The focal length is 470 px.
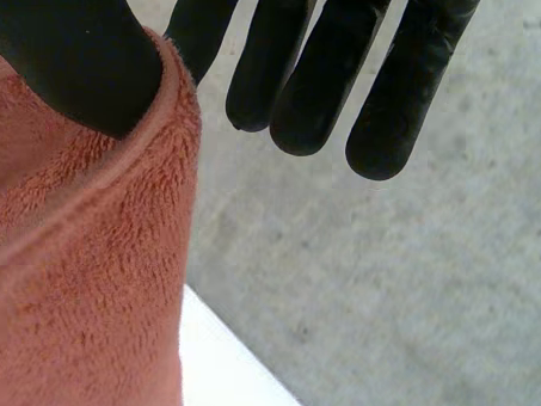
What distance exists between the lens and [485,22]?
0.606m

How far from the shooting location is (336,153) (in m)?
0.662

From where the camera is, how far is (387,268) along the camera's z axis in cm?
63.9

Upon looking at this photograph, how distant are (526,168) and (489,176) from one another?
4.1cm

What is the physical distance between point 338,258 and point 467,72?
29.5cm

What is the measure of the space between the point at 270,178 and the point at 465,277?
0.284 meters

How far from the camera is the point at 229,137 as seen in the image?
0.712 meters

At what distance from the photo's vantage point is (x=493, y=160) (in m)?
0.601

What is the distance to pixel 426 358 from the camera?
62.2 centimetres

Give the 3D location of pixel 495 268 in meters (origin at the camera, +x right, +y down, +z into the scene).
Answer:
(0.271, 0.078, 0.600)

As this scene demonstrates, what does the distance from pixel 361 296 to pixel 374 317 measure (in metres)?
0.030

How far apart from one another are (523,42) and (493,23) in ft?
0.141

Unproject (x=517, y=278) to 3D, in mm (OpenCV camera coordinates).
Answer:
(294, 89, 592)

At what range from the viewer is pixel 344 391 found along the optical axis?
2.138 ft

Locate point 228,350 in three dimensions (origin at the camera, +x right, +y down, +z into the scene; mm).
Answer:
(-57, 198, 649)

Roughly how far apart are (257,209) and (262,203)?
0.012 metres

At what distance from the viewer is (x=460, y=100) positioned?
61.4 centimetres

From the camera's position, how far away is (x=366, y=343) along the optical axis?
64.5 centimetres
